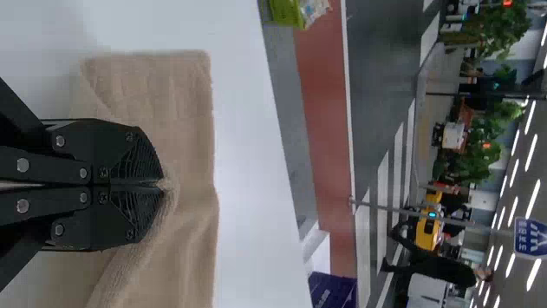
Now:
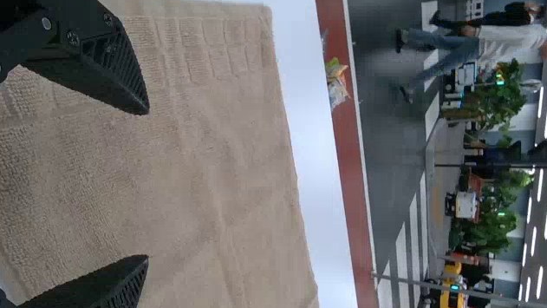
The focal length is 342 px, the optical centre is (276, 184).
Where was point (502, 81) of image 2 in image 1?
[509, 1]
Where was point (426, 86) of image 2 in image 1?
[425, 4]
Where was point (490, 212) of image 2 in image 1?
[476, 143]
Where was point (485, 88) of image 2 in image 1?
[490, 10]
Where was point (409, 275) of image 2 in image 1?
[389, 202]
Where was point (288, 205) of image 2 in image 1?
[184, 113]
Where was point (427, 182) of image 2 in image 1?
[416, 111]
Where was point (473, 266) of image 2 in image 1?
[453, 196]
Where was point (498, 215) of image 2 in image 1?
[483, 147]
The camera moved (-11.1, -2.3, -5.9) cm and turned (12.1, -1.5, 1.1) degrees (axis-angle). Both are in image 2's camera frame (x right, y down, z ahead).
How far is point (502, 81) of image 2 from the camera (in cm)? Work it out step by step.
In image 1: (509, 1)
Lens distortion: small
Without the rotation = (509, 1) rotated by (-12.1, 1.5, -1.1) degrees = (499, 79)
Parallax in x = 499 - 502 = -3 px, too small to triangulate
Depth by eye ~ 814.5 cm
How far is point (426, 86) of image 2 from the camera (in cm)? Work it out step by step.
In image 1: (425, 4)
Lens distortion: small
Without the rotation = (425, 4) rotated by (-12.1, 1.5, -1.1) degrees = (420, 84)
Parallax in x = 420 - 426 = -6 px, too small to triangulate
Depth by eye ~ 610.6 cm
